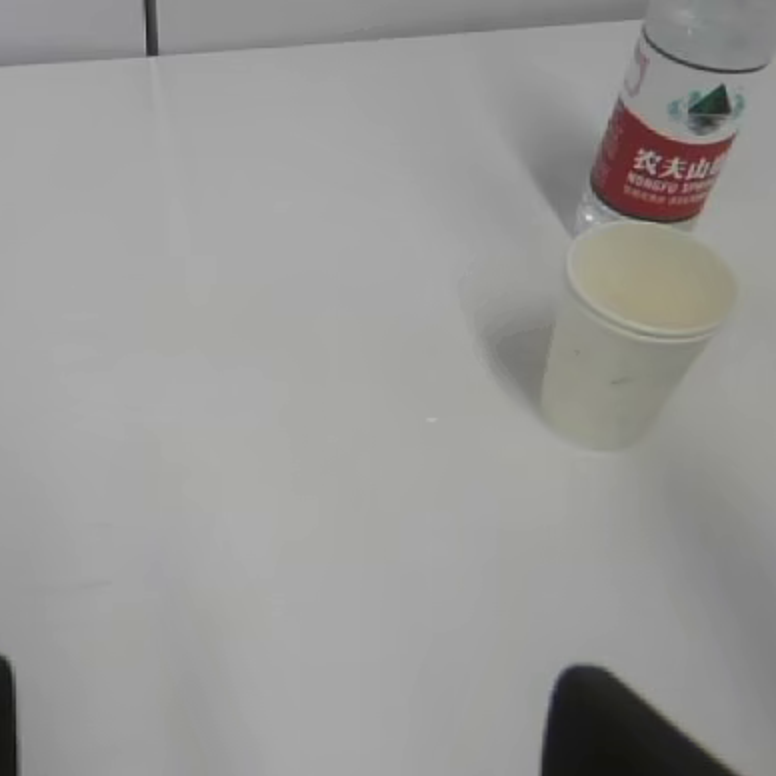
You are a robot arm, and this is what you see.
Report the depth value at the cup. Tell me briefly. Close to 15.6 inches.
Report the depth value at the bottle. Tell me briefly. Close to 19.2 inches.
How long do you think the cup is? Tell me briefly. I'd put the cup at 4.0 inches.
